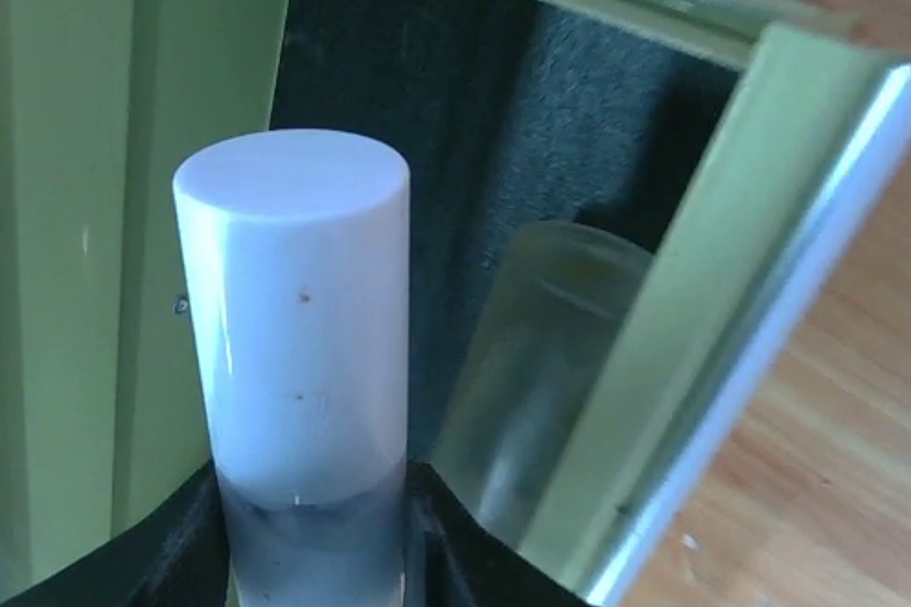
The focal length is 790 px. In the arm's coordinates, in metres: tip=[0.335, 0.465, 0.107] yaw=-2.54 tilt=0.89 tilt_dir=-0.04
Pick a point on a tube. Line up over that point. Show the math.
Tube: pixel (289, 195)
Where the gripper would land: (470, 409)
Gap right in the image ≈ 0.022 m (measured in the arm's xy plane; from this camera angle, the point appears left of the landing spot)
Gap up in the image ≈ 0.058 m
Image right, in the arm's axes = (cos(yaw), sin(yaw)) = (cos(-2.54), sin(-2.54)) = (-0.824, -0.566)
Image up, in the arm's axes = (-sin(yaw), cos(yaw)) = (0.566, -0.824)
Move = gap right × image right + gap up × image up = 0.022 × (-0.824, -0.566) + 0.058 × (0.566, -0.824) = (0.015, -0.060) m
New position = tip + move = (0.335, 0.465) + (0.015, -0.060) = (0.350, 0.405) m
Distance to move = √(0.015² + (-0.060)²) = 0.062 m
Lined up before the move (within 0.02 m)? 0.062 ≥ 0.02, so no
